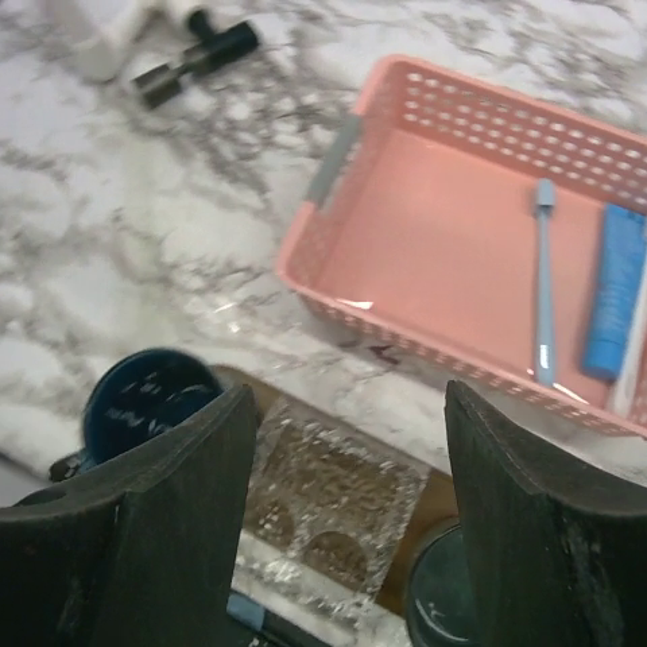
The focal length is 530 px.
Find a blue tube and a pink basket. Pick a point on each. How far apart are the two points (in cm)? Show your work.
Blue tube: at (623, 241), depth: about 43.3 cm
Pink basket: at (410, 248), depth: about 45.3 cm
Gap in the image plane: about 17.5 cm
Depth gap = 45.3 - 43.3 = 2.0 cm
Distance = sqrt(gap in the image plane^2 + depth gap^2) = sqrt(17.5^2 + 2.0^2) = 17.6 cm
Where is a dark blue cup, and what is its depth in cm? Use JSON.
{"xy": [155, 387], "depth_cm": 35.6}
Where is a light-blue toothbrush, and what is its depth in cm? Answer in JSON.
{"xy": [545, 343], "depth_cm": 41.8}
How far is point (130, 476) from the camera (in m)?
0.084
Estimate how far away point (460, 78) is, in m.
0.404
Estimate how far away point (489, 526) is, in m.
0.094
